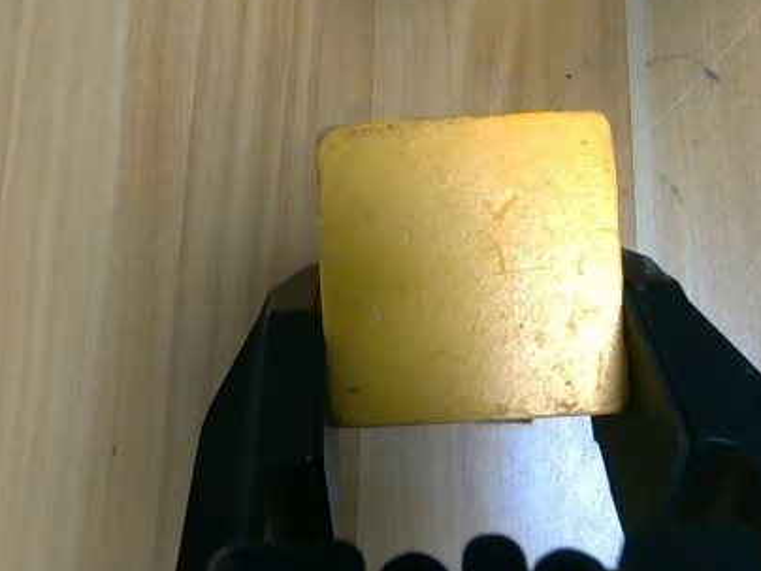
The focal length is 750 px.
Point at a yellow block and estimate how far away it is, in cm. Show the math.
Pixel: (473, 249)
Edge pixels: (320, 278), (621, 260)
Size in pixels = sqrt((621 - 320)^2 + (278 - 260)^2) = 302 px
Real size ≈ 4.0 cm
Depth = focal length * real size / size in pixels = 750 * 4.0 / 302 = 9.9 cm
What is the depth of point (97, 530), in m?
0.21
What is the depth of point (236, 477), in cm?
8.1
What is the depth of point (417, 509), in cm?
21.1
